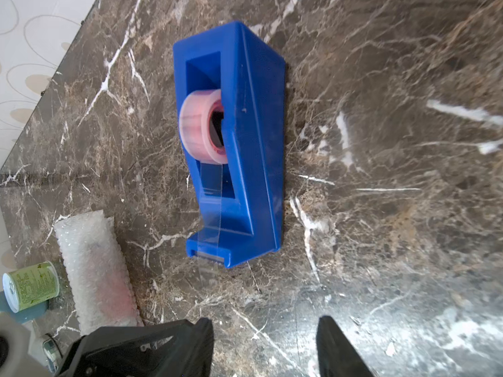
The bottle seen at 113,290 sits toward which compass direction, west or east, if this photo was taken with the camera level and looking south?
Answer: east
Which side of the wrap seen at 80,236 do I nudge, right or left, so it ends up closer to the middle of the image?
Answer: left
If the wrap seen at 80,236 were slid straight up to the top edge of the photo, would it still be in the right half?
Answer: no
